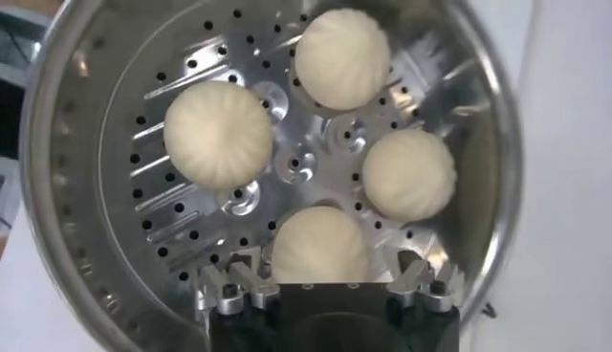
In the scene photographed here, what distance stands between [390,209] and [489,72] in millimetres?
121

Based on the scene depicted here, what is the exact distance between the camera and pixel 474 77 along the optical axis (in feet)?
0.763

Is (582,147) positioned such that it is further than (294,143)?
Yes

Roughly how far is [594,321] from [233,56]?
0.642 meters

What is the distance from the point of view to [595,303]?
1.606 ft

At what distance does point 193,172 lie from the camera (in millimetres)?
205

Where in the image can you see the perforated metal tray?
(191,210)

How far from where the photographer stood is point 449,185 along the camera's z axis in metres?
0.229

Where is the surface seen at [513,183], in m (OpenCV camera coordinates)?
(0.145, 0.001, 0.222)

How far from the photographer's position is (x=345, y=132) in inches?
10.32

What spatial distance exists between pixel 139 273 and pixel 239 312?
113mm

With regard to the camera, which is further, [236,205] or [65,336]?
[65,336]

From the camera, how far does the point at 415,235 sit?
0.268 metres

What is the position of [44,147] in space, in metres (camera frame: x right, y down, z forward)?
(-0.133, -0.017, 0.157)

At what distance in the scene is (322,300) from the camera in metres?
0.152

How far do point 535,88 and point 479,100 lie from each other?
1.135ft

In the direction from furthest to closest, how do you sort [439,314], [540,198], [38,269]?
[540,198]
[38,269]
[439,314]

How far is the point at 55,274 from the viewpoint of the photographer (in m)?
0.148
